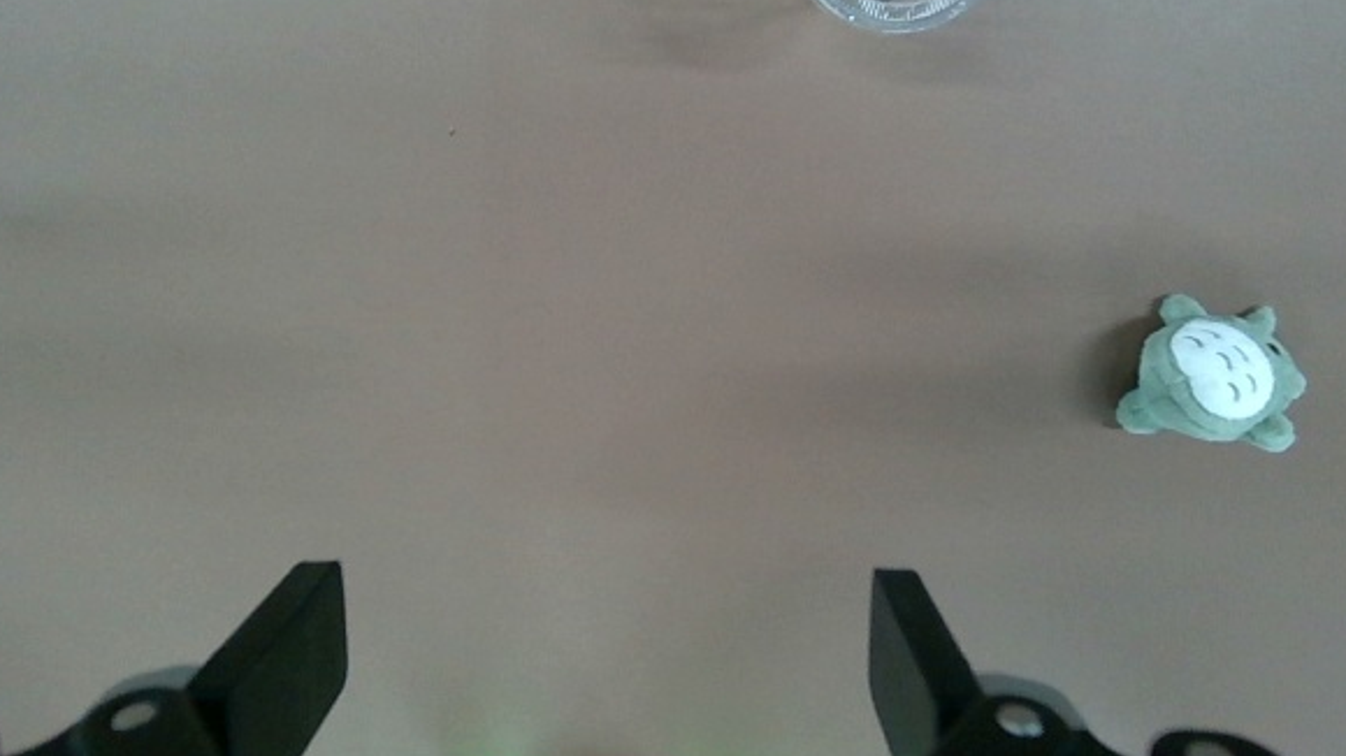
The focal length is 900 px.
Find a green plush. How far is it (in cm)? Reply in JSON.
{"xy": [1219, 381], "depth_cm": 52.3}
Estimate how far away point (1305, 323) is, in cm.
57.9
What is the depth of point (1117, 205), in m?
0.555
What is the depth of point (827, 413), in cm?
58.4
